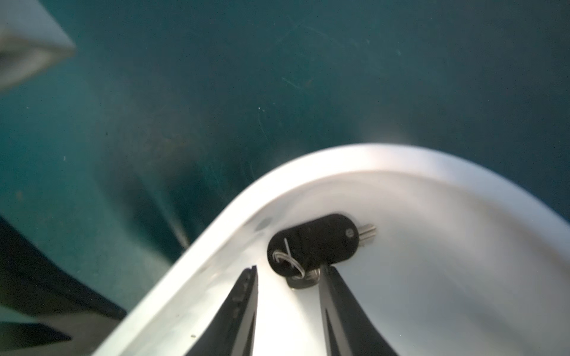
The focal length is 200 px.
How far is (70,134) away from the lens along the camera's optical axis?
14.4 cm

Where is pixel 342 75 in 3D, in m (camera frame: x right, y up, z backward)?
(0.034, 0.053, -0.115)

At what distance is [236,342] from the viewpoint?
68 mm

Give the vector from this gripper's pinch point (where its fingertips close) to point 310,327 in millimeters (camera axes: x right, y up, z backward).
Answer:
(15, -30, -16)

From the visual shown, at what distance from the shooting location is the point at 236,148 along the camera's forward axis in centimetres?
12.4

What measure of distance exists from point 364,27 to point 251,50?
6.7cm

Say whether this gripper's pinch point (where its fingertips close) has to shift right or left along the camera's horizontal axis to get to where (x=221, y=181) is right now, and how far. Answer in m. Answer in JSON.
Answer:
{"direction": "left", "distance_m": 0.040}

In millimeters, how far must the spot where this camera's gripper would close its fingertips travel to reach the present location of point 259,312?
33

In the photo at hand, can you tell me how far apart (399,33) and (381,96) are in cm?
3.4

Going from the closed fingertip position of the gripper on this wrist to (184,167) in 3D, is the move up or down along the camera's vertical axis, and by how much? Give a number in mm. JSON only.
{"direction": "up", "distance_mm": 54}

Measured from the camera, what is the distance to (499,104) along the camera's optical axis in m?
0.101

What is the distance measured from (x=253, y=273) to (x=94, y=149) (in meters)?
0.141

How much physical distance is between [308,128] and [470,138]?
0.084 meters

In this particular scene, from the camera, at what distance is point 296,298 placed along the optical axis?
0.113m

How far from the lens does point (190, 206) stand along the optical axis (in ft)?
0.419

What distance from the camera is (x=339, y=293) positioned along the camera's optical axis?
0.250 feet

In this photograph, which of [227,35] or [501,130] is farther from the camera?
[227,35]

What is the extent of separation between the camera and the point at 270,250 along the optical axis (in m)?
0.113

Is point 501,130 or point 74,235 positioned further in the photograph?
point 74,235

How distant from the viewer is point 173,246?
12.8 centimetres

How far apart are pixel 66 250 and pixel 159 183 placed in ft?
0.282

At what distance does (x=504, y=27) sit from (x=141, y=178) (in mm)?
224

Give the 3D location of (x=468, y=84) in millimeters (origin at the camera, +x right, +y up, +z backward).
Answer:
(96, 43, -104)

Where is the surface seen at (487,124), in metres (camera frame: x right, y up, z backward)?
(0.104, 0.023, -0.102)

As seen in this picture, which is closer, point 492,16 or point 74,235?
point 492,16
